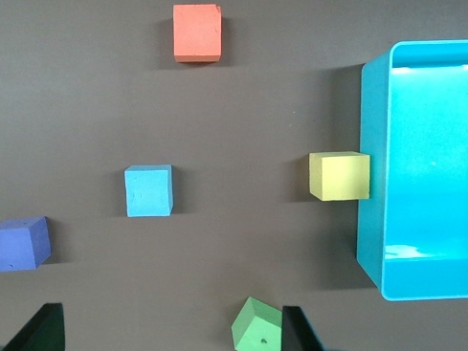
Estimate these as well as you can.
**Passing an item from the spot of the blue block located at (18, 242) to the spot of the cube located at (339, 175), which image direction does it move: right or left?**
right

**To slide the cube located at (339, 175) away from the blue block located at (18, 242), which way should I push it, left or right, from the camera's view?**
right

